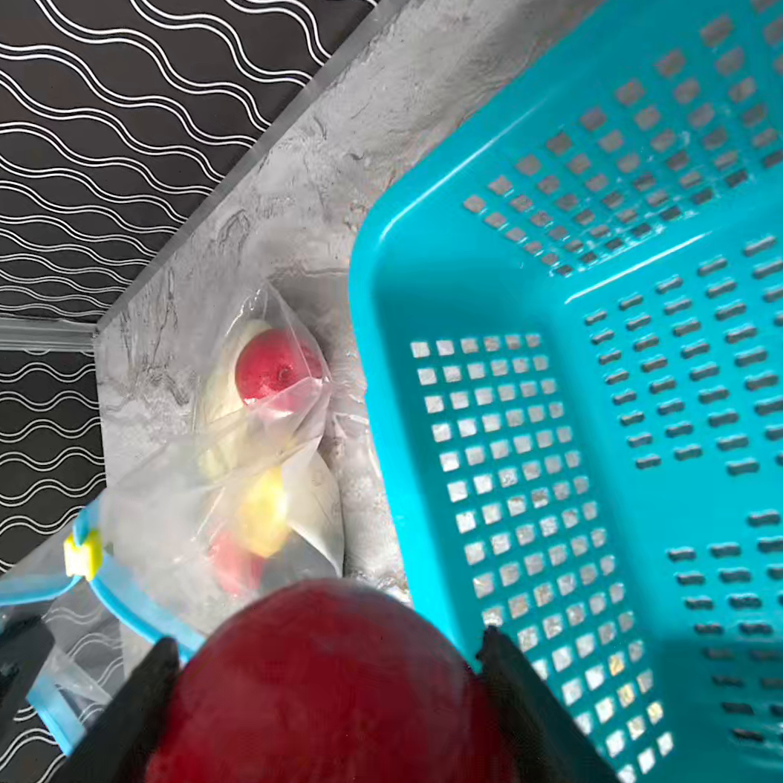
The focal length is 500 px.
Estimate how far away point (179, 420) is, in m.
0.532
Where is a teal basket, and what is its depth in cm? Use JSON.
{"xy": [710, 292], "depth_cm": 19.9}
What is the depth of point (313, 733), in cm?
6.6
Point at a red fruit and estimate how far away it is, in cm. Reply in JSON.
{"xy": [329, 732], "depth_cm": 6.6}
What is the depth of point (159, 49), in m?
0.367
